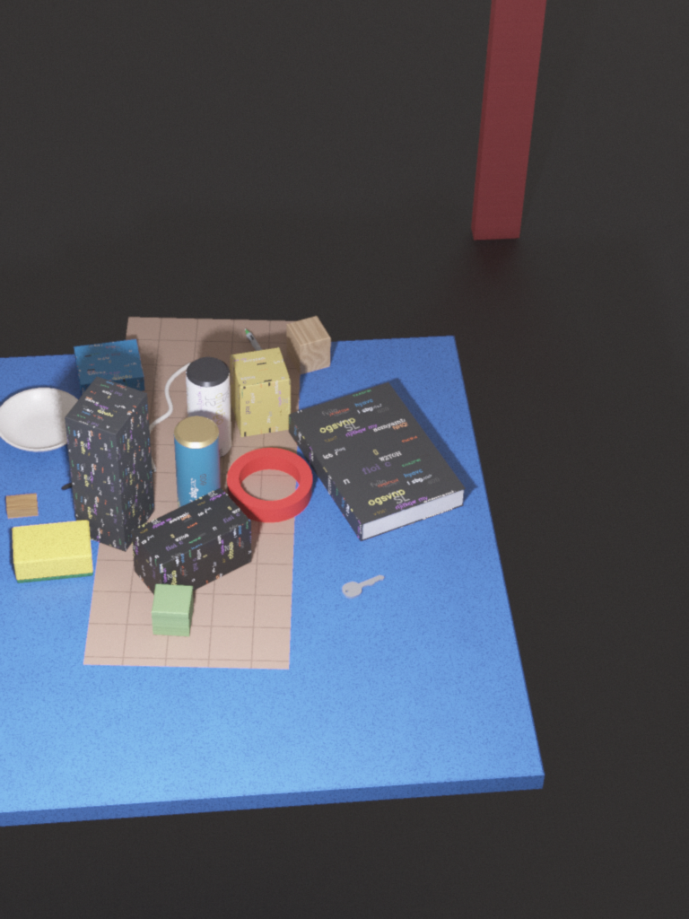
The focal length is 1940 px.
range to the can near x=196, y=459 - 2.29 m
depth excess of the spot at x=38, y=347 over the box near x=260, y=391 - 1.42 m
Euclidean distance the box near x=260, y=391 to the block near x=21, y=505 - 0.33 m
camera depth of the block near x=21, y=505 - 2.36 m
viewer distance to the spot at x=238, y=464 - 2.40 m
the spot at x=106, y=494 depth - 2.27 m
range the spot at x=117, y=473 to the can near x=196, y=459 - 0.10 m
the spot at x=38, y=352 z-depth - 3.83 m
